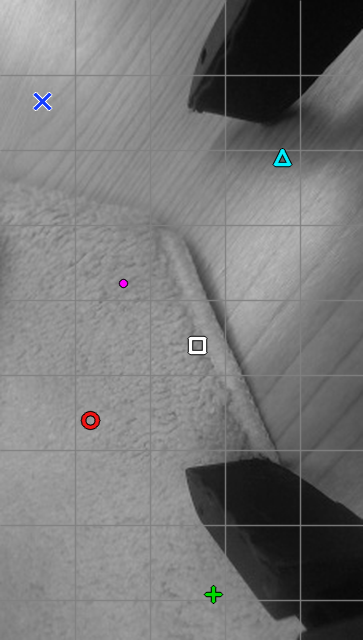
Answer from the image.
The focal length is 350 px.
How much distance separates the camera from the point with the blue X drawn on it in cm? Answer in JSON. {"estimate_cm": 12.9}
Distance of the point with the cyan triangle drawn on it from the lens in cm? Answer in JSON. {"estimate_cm": 9.4}
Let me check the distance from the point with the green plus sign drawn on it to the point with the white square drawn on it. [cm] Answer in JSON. {"estimate_cm": 6.6}
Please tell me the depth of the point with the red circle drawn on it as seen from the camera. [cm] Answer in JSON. {"estimate_cm": 10.2}
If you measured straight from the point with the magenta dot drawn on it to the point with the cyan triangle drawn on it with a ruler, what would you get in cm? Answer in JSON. {"estimate_cm": 5.5}
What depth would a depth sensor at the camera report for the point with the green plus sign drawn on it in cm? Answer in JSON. {"estimate_cm": 9.0}
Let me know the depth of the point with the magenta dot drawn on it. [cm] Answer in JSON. {"estimate_cm": 9.5}
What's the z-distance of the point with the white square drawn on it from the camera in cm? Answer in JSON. {"estimate_cm": 8.9}
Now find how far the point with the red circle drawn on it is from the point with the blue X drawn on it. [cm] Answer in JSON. {"estimate_cm": 11.7}
